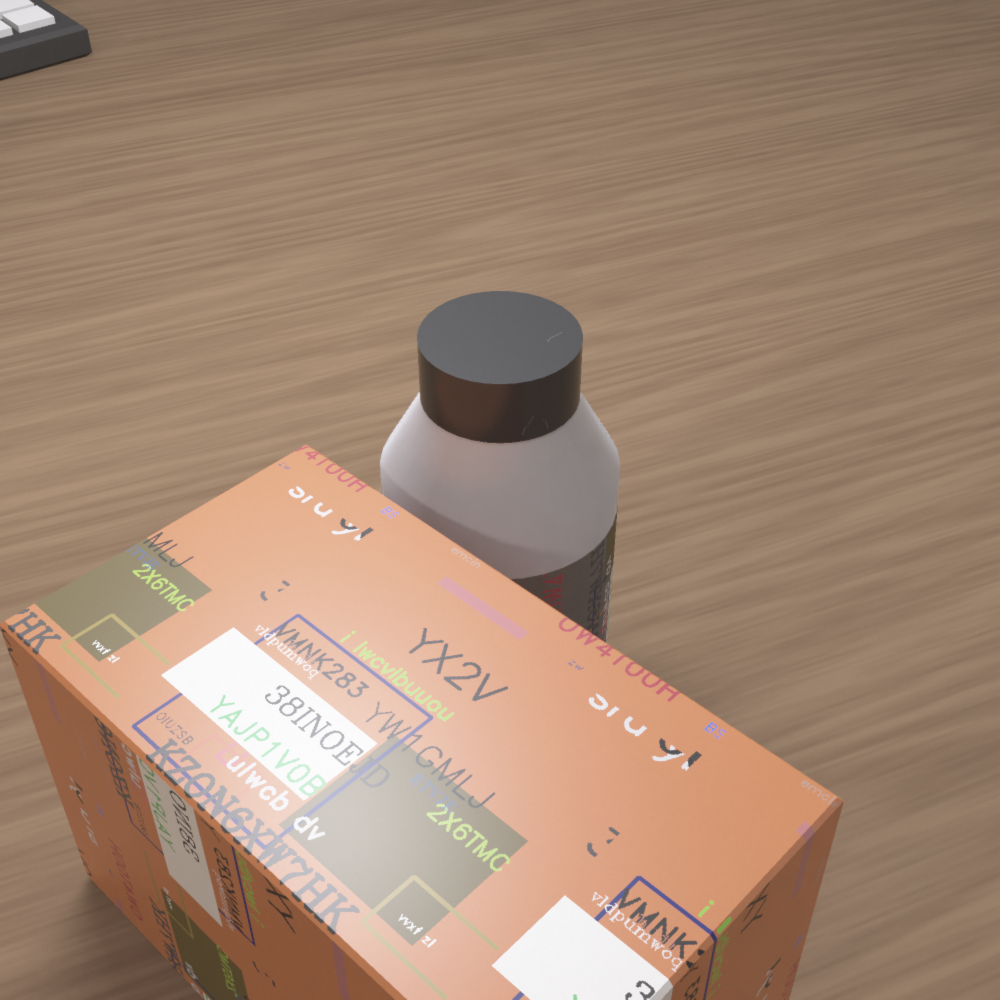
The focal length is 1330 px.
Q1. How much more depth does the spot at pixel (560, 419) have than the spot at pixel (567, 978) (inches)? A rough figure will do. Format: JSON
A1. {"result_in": 3}

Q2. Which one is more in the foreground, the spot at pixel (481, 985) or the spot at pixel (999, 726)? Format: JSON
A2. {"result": "spot at pixel (481, 985)"}

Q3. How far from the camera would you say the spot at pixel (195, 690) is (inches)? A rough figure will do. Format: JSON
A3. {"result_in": 8}

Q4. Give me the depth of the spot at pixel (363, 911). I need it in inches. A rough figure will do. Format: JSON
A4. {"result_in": 7}

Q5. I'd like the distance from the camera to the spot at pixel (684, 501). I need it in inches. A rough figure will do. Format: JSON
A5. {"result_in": 14}

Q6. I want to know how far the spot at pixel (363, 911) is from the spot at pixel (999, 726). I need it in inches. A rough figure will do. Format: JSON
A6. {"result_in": 7}

